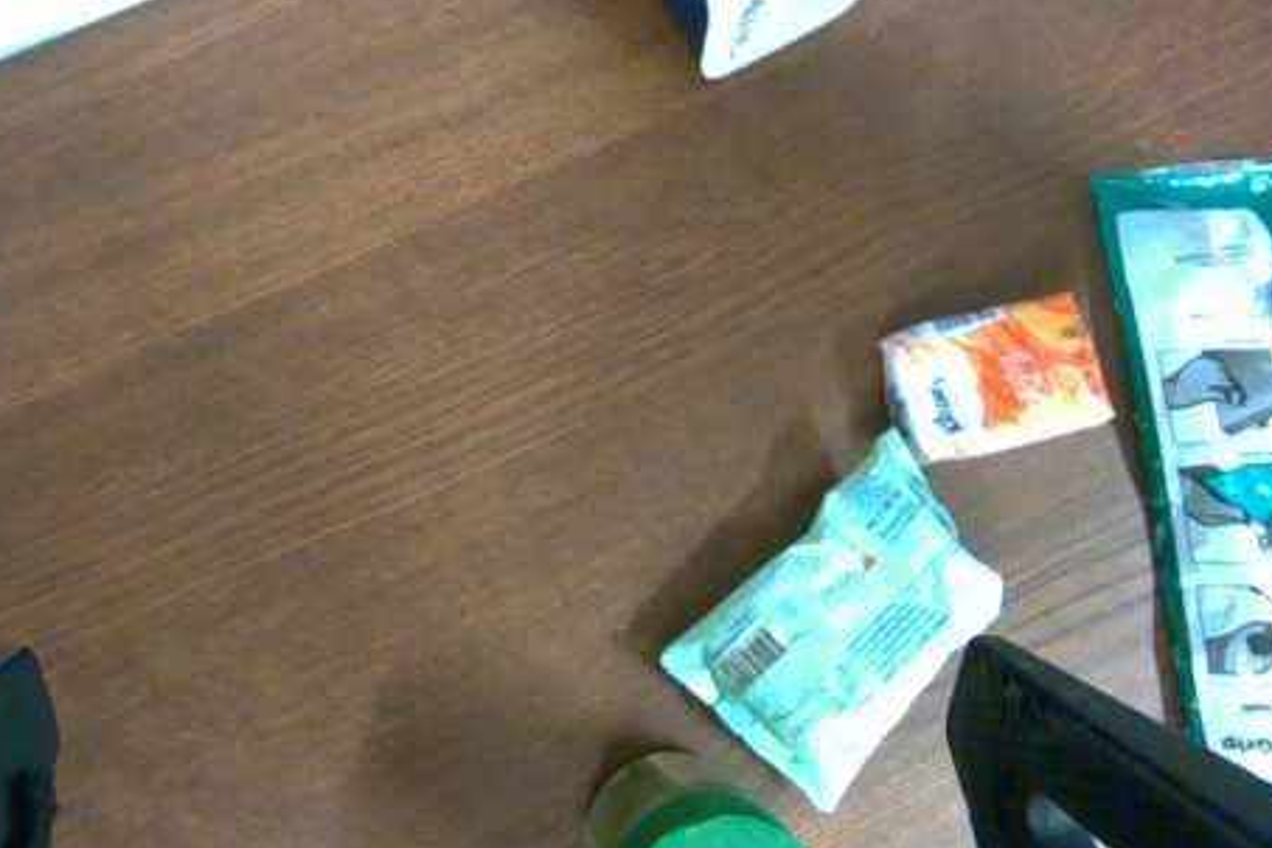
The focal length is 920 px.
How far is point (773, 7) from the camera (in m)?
0.38
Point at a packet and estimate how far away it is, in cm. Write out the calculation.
Position in the image: (807, 661)
Edge pixels: (742, 737), (952, 526)
Size in the image = √((952 − 742)² + (737 − 526)²) = 298 px
Physical size ≈ 11.1 cm
Distance from the camera = focal length × physical size ÷ size in the image = 920 × 11.1 ÷ 298 = 34.3 cm
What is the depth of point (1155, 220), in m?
0.39
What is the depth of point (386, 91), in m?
0.41
